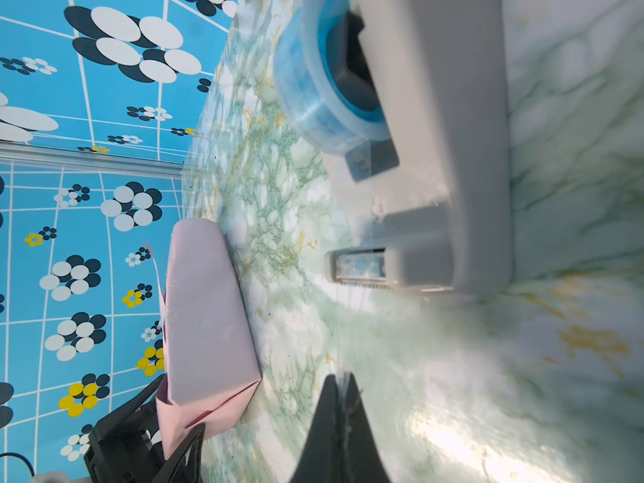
the grey tape dispenser at pixel (x=442, y=167) / the point at (x=285, y=244) distance: 16.6 centimetres
depth at the point at (x=381, y=259): 7.4 centimetres
distance between the point at (x=608, y=403) and the parcel at pixel (x=204, y=300): 31.0 centimetres
camera proximity the grey tape dispenser at pixel (x=442, y=167) vs the parcel at pixel (x=204, y=300): The grey tape dispenser
camera range to the point at (x=590, y=132): 6.6 centimetres
